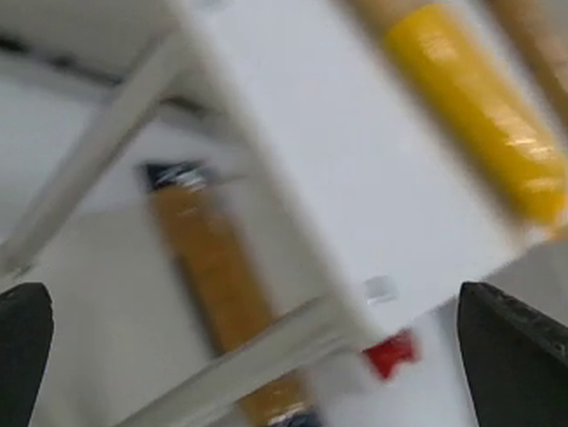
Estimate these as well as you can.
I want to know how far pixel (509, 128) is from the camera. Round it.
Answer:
39 cm.
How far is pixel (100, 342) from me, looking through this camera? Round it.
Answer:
52 cm.
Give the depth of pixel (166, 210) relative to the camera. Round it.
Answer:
60 cm.
